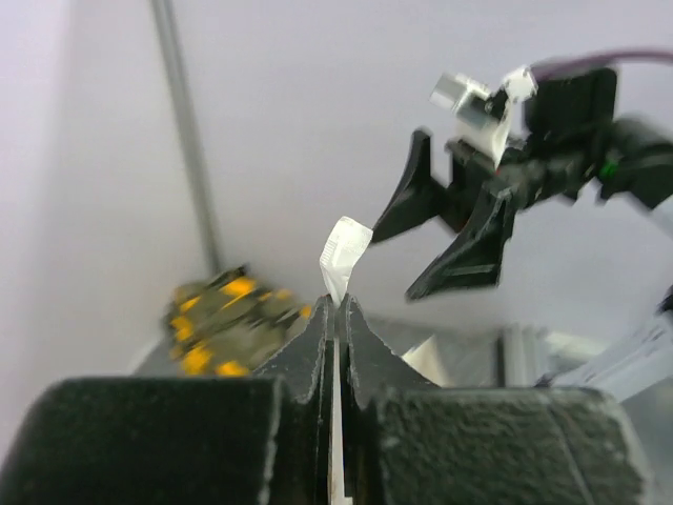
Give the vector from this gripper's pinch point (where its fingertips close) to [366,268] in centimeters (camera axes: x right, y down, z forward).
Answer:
(5.6, 1.5, 79.9)

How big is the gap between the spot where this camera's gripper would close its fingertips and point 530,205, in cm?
28.3

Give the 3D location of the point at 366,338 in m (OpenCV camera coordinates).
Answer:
(0.006, 0.021, 0.102)

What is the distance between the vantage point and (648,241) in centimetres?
74.1

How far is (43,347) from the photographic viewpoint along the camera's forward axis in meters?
0.640

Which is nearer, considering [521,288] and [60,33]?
[60,33]

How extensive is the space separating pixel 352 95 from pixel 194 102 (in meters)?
0.338

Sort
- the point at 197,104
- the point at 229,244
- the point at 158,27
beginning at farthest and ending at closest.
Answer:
the point at 229,244
the point at 197,104
the point at 158,27

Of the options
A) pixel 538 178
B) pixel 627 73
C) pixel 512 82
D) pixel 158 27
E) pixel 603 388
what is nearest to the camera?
pixel 512 82

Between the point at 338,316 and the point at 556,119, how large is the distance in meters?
0.316

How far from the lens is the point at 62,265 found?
2.134 ft

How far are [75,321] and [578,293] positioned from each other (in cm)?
94.7

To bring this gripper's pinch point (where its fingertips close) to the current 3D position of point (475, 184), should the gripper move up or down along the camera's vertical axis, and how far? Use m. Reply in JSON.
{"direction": "up", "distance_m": 0.078}

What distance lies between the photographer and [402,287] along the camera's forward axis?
37.39 inches

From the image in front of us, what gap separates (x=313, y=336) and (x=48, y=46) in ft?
2.288

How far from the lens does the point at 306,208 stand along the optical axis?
0.909m

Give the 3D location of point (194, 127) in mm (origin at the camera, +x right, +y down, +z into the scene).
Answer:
(-315, -267, 867)

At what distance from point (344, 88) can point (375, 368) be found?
2.412ft

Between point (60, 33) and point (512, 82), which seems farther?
point (60, 33)

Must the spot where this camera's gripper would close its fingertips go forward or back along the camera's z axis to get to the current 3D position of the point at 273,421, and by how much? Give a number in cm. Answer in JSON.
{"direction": "back", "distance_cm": 11.5}

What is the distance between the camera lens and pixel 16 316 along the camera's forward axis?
0.590m

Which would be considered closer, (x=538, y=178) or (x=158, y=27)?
(x=538, y=178)

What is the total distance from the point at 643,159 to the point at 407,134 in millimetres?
454

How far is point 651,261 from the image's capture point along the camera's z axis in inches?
29.89

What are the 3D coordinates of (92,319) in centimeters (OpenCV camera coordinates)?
(-44.5, 11.5, 72.4)

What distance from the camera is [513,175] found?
0.337 meters

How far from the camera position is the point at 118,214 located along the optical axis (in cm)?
74.4
